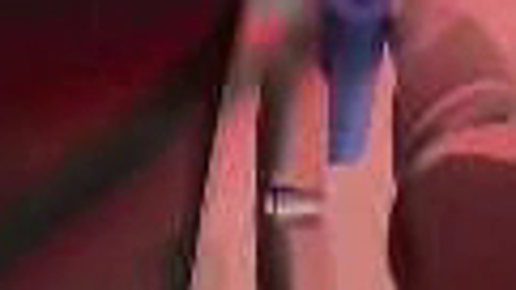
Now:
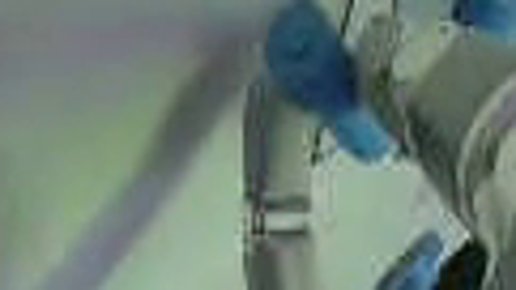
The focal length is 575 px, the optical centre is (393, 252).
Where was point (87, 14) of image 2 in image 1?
out of view
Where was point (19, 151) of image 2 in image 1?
out of view
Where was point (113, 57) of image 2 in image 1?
out of view
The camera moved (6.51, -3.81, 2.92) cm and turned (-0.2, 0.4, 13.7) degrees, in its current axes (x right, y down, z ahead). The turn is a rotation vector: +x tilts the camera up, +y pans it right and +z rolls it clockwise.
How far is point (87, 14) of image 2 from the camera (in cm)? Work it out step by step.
Match in image 1: out of view, so can't triangulate
Depth by eye ≈ 9.4 cm
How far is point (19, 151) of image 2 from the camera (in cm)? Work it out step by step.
Match in image 1: out of view, so can't triangulate
Depth by eye ≈ 10.0 cm
